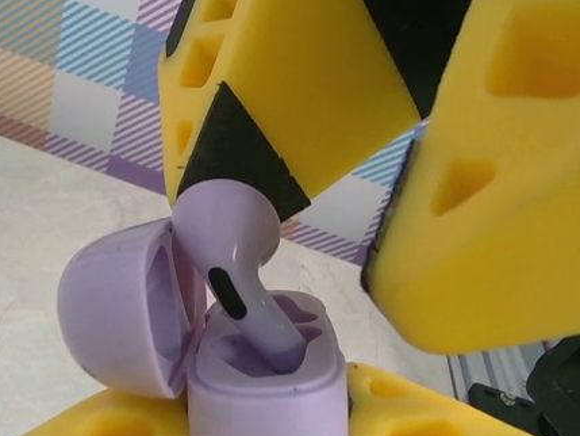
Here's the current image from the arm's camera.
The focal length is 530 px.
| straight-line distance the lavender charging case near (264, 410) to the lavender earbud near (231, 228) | 2 cm |
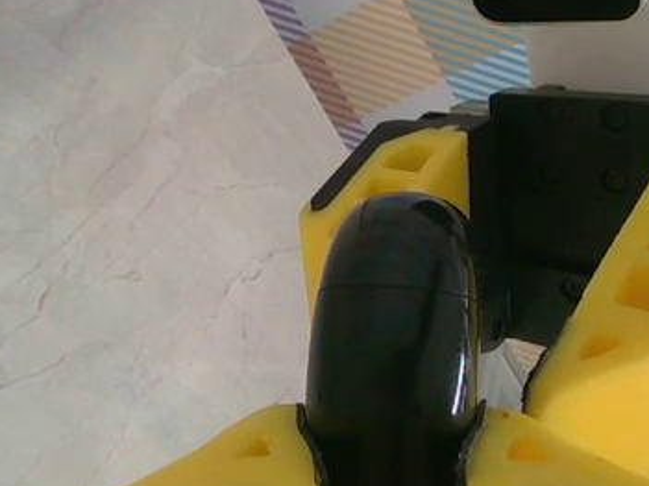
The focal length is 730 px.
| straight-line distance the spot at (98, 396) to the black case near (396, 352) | 27 cm |
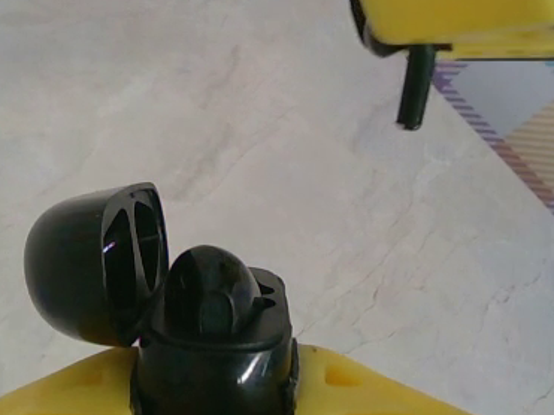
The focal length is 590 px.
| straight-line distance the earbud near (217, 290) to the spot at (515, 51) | 12 cm |
